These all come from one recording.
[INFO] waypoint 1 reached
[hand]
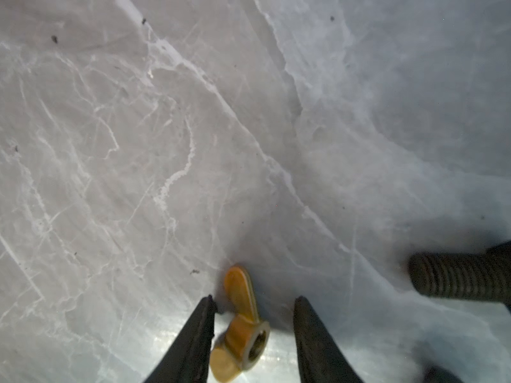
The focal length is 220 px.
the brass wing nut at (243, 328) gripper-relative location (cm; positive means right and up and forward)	(-0.4, -0.2, -0.7)
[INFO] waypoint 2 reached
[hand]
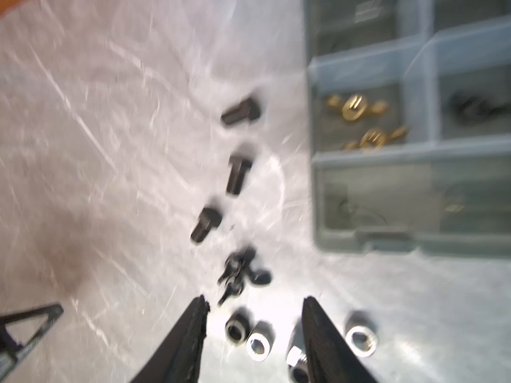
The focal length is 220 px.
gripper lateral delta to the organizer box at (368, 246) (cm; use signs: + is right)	8.3
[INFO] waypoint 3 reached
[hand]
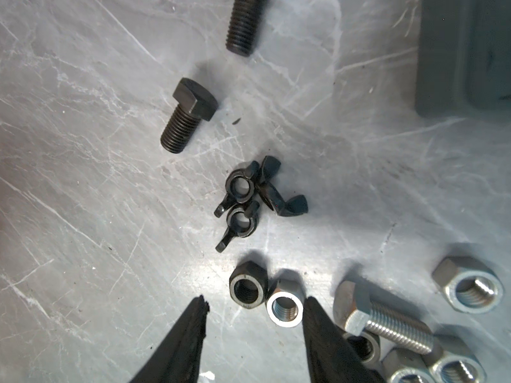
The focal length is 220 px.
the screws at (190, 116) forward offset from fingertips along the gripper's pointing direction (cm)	6.6
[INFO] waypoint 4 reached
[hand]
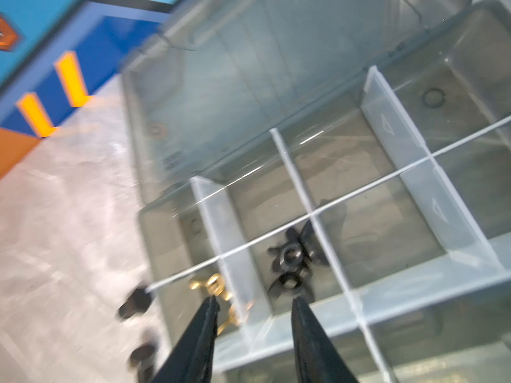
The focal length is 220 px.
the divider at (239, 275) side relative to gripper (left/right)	left
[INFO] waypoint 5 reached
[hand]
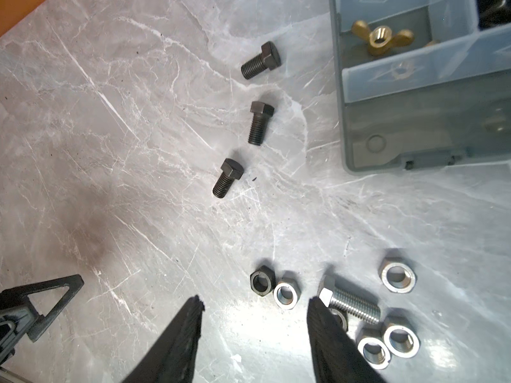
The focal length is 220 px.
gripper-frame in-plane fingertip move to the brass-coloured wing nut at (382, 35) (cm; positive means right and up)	(11.4, 11.3)
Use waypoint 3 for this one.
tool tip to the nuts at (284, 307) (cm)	5.7
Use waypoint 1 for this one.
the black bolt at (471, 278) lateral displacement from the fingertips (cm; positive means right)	7.7
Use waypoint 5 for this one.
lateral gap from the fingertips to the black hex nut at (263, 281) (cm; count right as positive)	1.2
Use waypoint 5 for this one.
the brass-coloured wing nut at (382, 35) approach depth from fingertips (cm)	15.8
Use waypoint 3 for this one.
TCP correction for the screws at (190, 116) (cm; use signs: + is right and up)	(-3.5, 6.6)
